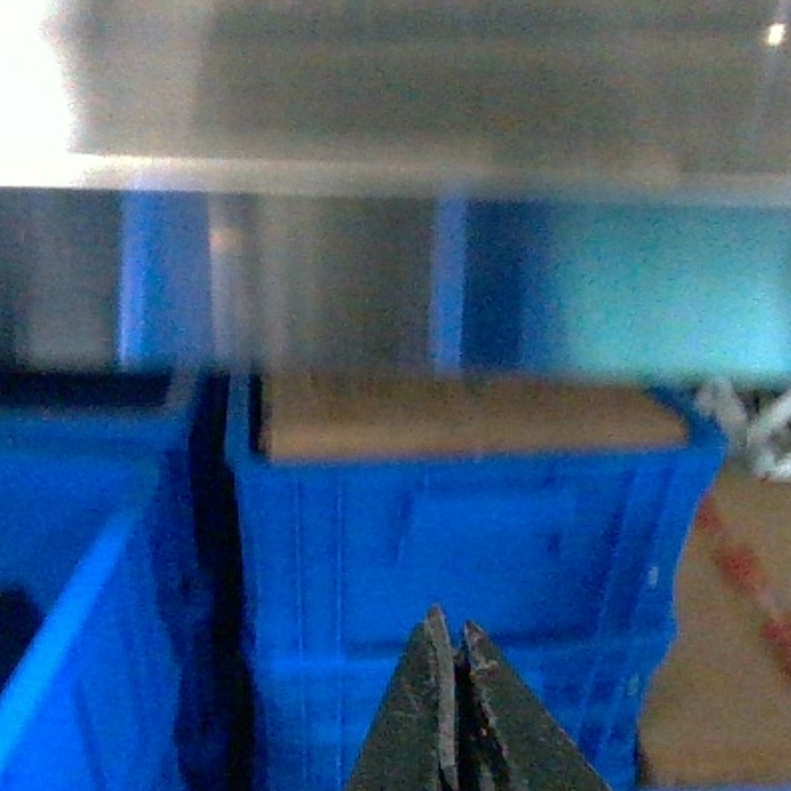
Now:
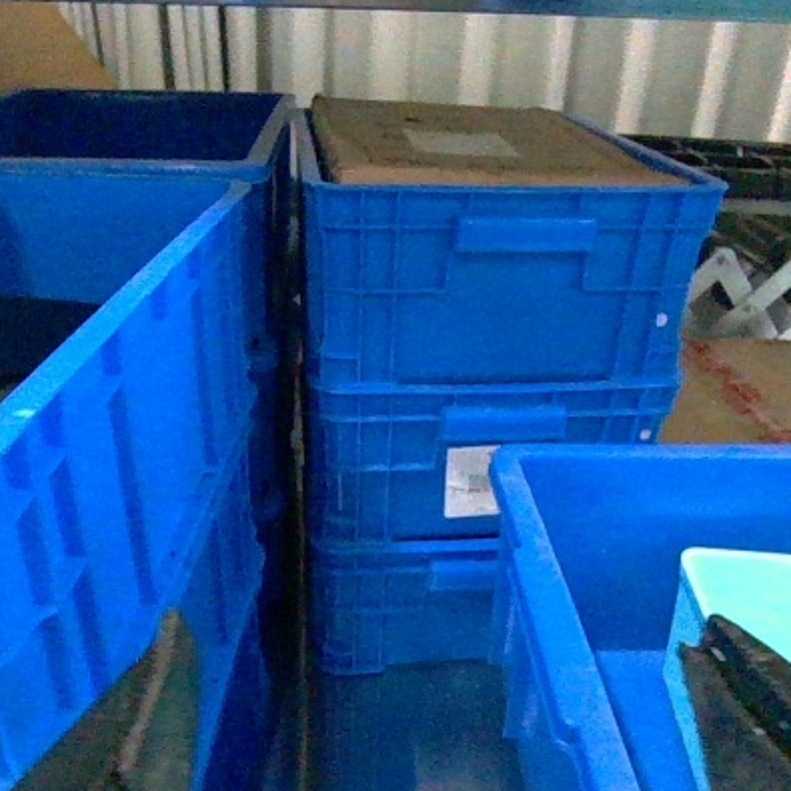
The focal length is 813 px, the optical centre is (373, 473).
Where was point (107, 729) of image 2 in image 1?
on the gripper
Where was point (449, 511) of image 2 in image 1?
hidden
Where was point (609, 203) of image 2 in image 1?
[591, 466]
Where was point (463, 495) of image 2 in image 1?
hidden
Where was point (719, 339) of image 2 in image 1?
[714, 480]
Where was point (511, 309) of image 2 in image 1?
[478, 576]
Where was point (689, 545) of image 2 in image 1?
out of view
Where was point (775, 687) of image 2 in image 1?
on the gripper
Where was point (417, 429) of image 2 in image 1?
[372, 699]
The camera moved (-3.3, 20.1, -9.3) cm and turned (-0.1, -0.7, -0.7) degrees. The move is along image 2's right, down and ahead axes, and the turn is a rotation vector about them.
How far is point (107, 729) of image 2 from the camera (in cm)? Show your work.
In image 1: it moves with the camera, so can't triangulate
Depth by eye ≈ 7.7 cm
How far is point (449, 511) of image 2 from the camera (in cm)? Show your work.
In image 1: hidden, so can't triangulate
Depth by eye ≈ 73.7 cm
